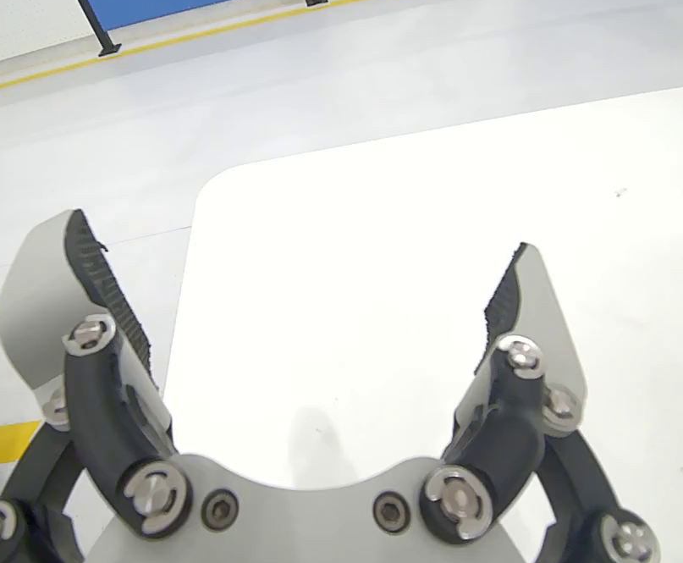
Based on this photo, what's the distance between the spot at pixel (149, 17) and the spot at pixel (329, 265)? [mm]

2843

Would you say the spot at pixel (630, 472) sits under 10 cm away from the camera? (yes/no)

no

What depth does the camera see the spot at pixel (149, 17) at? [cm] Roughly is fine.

228

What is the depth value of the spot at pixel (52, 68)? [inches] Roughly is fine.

92

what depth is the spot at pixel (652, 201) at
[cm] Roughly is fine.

35

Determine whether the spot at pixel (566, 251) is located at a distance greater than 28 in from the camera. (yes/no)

no

